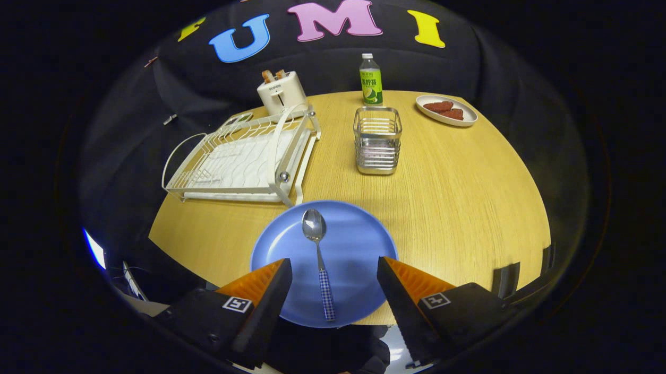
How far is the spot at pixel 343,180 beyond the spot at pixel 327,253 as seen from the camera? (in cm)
Around 9.1 centimeters.
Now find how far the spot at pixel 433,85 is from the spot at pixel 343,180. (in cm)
Around 76.0 centimeters.
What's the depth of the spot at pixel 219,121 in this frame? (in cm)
Around 84.0 centimeters.
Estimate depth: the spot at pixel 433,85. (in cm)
Around 58.4 centimeters.
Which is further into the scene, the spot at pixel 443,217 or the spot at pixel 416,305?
The spot at pixel 443,217.
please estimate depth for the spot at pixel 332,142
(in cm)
Around 39.9 centimeters.
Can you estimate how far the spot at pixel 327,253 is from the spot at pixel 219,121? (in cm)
Around 109.7 centimeters.
